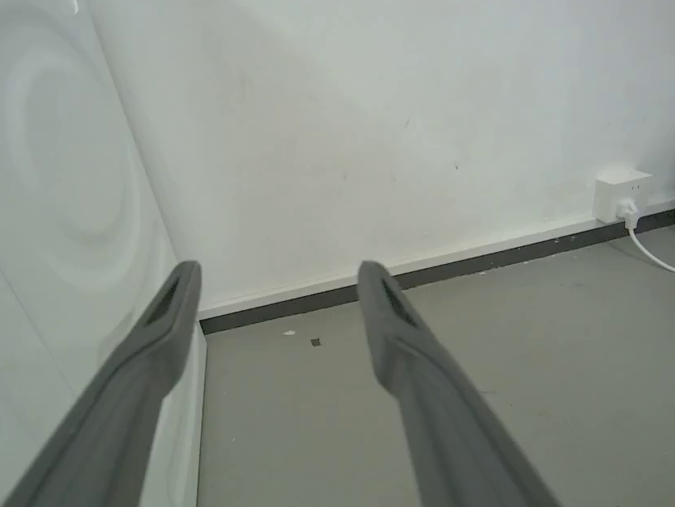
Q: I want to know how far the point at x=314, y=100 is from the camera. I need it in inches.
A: 26.9
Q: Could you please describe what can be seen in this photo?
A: Two grey gripper fingers reach into view above a smooth grey floor, with a plain pale wall behind. A glossy white panel with curved, raised shapes stands on the left, and a white socket box with a plug and cable is on the right. A couple of tiny scraps lie on the floor near the dark strip at the base of the wall.
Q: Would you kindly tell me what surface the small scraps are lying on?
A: A smooth grey floor.
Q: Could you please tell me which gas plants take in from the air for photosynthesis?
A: Plants take in carbon dioxide for photosynthesis.
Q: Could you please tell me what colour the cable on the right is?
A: The cable is white.
